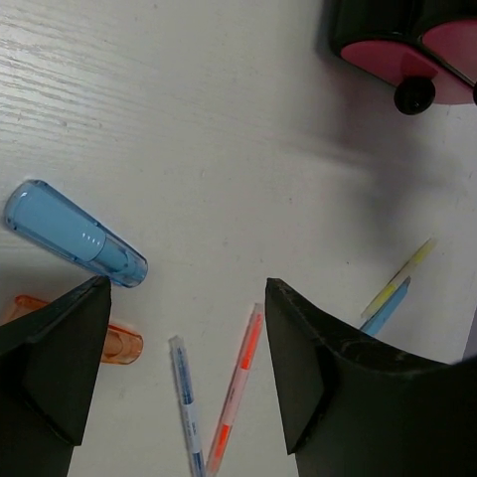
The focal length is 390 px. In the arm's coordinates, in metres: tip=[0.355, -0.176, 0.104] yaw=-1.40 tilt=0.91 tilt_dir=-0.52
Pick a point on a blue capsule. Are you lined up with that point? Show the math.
Blue capsule: pixel (74, 234)
Where the gripper would land, going straight down: (100, 248)
Error right in the picture ≈ -0.015 m
Error up in the picture ≈ 0.010 m
Picture right, in the arm's axes = (cos(yaw), sin(yaw)) = (cos(-1.40), sin(-1.40)) = (0.170, -0.985)
Picture up, in the arm's axes = (-sin(yaw), cos(yaw)) = (0.985, 0.170)
Move = error right * picture right + error up * picture up = -0.015 * (0.170, -0.985) + 0.010 * (0.985, 0.170) = (0.007, 0.016) m
New position = tip + move = (0.355, -0.176) + (0.007, 0.016) = (0.362, -0.160) m
Length of the move = sqrt(0.007^2 + 0.016^2) = 0.017 m
Lined up (within 0.02 m)? 0.017 < 0.02, so yes
